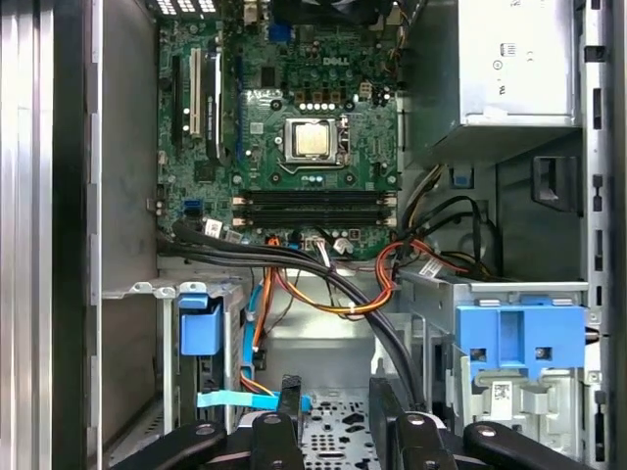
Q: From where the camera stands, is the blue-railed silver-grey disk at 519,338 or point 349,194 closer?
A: Measured from the camera, the closer of the blue-railed silver-grey disk at 519,338 and point 349,194 is the blue-railed silver-grey disk at 519,338.
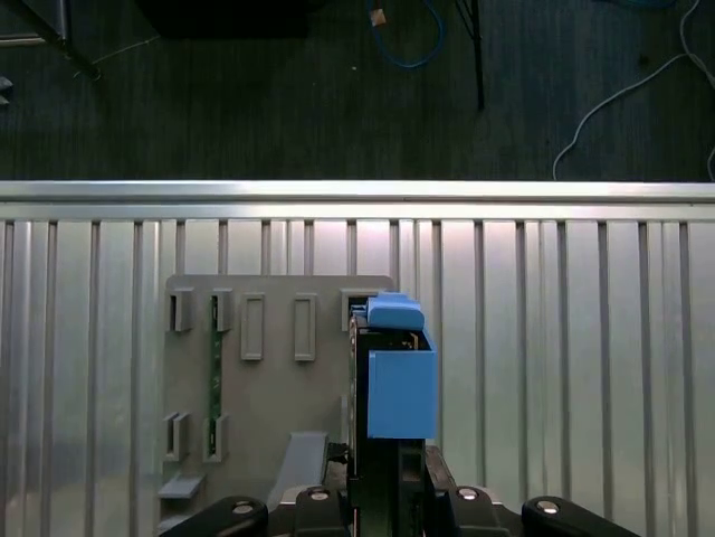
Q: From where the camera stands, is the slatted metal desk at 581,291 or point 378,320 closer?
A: Measured from the camera, the closer of the slatted metal desk at 581,291 and point 378,320 is point 378,320.
